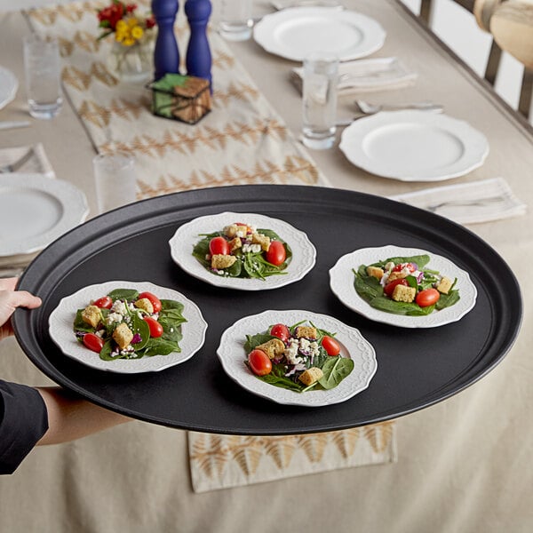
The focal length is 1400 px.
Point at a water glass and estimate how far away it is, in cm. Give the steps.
Pixel: (320, 100)
Endpoints: (318, 148), (321, 52)
Size in the image = sqrt((321 - 318)^2 + (148 - 52)^2) = 96 px
Physical size ≈ 16.7 cm
Distance = focal length * physical size / size in the image = 1400 * 16.7 / 96 = 243.5 cm
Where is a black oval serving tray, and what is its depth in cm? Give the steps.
Pixel: (333, 238)
Endpoints: (20, 309), (521, 313)
Size in the image = sqrt((521 - 20)^2 + (313 - 309)^2) = 501 px
Physical size ≈ 68.0 cm
Distance = focal length * physical size / size in the image = 1400 * 68.0 / 501 = 190.0 cm
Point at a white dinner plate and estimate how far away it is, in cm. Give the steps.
Pixel: (291, 397)
Endpoints: (218, 347), (377, 367)
Size in the image = sqrt((377 - 218)^2 + (367 - 347)^2) = 160 px
Physical size ≈ 20.5 cm
Distance = focal length * physical size / size in the image = 1400 * 20.5 / 160 = 179.4 cm
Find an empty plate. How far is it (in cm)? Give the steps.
Pixel: (414, 146)
Endpoints: (341, 142), (487, 149)
Size in the image = sqrt((487 - 341)^2 + (149 - 142)^2) = 146 px
Physical size ≈ 25.4 cm
Distance = focal length * physical size / size in the image = 1400 * 25.4 / 146 = 243.6 cm
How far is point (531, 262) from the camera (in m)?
2.196
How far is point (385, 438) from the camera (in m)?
2.159
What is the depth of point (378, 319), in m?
1.870
